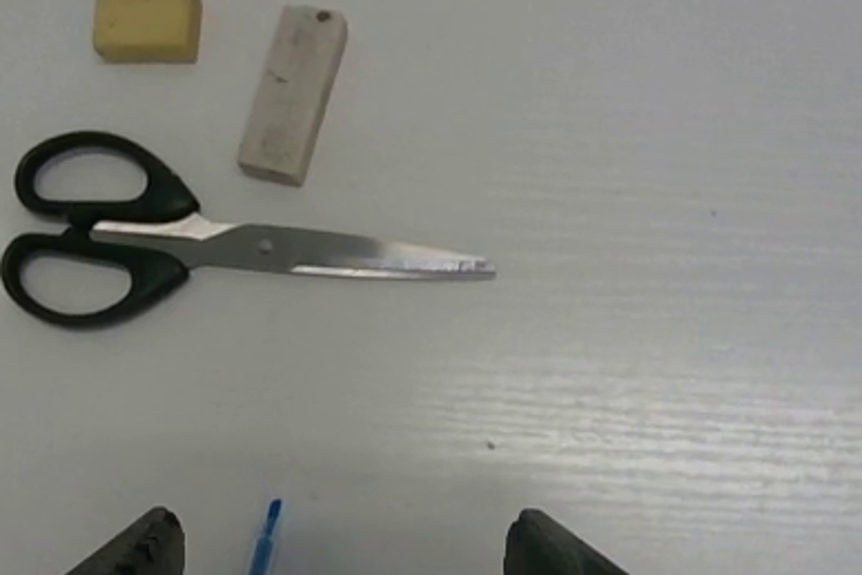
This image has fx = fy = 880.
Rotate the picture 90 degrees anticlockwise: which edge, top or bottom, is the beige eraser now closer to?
bottom
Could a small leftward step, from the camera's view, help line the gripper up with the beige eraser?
yes
